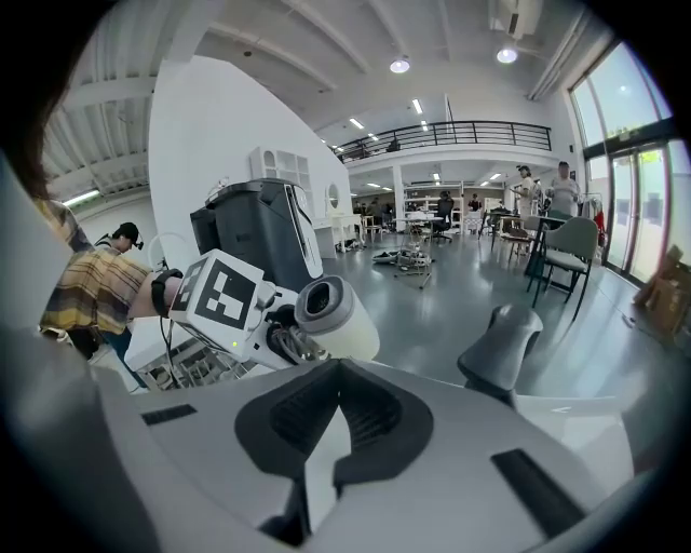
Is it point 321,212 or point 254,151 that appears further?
point 321,212

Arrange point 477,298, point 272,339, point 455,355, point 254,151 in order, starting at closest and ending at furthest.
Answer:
point 272,339 < point 455,355 < point 477,298 < point 254,151

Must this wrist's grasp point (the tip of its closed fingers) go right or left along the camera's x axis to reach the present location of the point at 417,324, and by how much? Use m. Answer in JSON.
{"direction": "right", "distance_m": 0.536}

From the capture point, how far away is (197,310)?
0.10 m

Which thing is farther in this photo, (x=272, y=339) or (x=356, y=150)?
(x=356, y=150)

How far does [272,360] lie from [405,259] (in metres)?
2.12

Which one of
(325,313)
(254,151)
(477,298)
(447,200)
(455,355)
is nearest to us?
(325,313)

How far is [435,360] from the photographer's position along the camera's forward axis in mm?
782

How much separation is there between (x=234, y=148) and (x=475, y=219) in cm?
628.3

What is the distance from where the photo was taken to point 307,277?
1.24 m

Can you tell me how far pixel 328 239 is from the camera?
2777 mm

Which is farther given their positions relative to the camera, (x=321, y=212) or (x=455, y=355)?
(x=321, y=212)

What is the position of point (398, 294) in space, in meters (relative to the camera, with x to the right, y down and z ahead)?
(0.530, 0.140, 1.478)

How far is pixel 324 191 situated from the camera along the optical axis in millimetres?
2964

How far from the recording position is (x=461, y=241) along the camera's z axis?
3363mm

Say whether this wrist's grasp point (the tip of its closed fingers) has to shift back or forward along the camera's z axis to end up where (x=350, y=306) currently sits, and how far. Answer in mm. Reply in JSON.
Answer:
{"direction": "forward", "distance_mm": 43}

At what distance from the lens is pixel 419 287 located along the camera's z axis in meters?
1.55

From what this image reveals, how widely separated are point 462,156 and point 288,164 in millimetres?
4559

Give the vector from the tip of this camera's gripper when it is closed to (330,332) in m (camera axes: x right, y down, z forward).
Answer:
(-0.004, -0.004, 0.040)

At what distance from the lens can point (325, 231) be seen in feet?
8.91

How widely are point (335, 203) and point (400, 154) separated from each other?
105.45 inches

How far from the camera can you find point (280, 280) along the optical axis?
101.4 centimetres

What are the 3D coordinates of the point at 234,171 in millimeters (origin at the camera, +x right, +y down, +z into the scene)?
(-1296, -1306, 1531)

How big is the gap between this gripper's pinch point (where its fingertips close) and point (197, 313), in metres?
0.11

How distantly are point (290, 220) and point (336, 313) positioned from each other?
105.5 cm

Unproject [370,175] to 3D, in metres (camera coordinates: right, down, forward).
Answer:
(0.954, -3.511, 4.896)

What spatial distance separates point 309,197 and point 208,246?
1953 millimetres
